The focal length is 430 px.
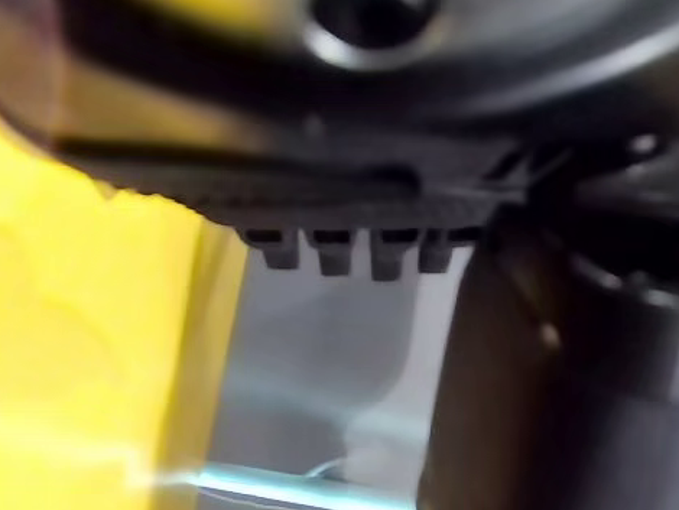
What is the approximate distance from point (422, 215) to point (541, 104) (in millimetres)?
28

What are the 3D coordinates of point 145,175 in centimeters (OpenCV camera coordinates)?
(-2.5, -1.0, 6.1)

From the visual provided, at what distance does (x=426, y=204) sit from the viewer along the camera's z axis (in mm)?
65

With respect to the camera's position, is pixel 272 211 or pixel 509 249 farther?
pixel 272 211

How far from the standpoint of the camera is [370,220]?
0.248 ft

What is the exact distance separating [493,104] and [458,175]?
1.1cm

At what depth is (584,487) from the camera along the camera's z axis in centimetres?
3.9

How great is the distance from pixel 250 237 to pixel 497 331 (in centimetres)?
7.1

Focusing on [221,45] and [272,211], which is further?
[272,211]

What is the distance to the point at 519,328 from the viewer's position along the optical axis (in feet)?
0.154

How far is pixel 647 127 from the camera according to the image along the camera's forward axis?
45 millimetres

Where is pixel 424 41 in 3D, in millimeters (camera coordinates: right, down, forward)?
(8, -20, 44)

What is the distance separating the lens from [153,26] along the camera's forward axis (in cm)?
4.6

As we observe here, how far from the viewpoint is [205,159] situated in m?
0.055

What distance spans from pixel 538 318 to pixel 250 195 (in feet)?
0.144

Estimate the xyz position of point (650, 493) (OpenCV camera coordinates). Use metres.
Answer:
(0.030, 0.023, 0.037)

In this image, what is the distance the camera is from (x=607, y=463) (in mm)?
38

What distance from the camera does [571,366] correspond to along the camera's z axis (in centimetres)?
4.0
